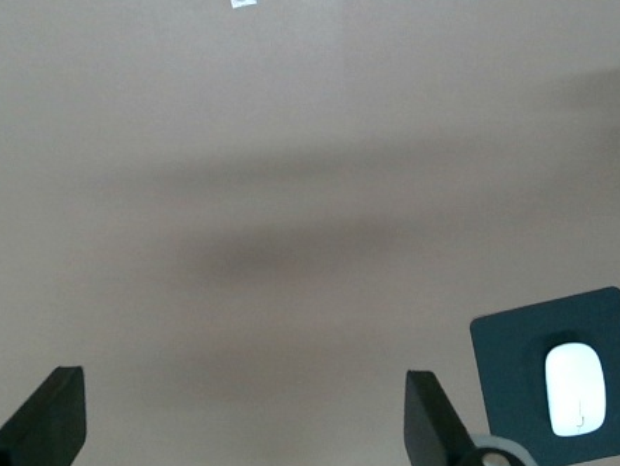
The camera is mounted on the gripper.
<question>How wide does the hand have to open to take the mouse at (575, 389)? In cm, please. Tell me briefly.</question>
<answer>The mouse at (575, 389) is approximately 6.0 cm in width.</answer>
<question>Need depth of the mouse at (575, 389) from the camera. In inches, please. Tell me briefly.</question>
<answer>The mouse at (575, 389) appears at a camera distance of 22.7 in.</answer>
